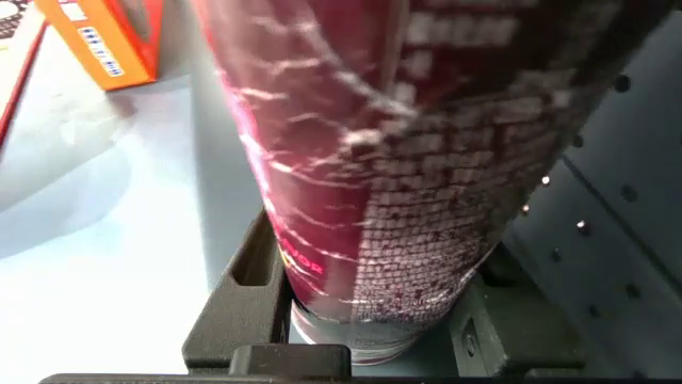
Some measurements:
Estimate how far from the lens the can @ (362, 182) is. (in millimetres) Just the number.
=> 49
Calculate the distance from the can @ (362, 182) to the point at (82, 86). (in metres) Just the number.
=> 0.318
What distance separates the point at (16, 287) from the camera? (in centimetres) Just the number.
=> 18.1
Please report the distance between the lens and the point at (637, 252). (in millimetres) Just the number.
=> 118
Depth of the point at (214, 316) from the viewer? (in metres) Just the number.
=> 0.076
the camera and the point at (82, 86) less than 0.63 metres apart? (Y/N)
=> Y.
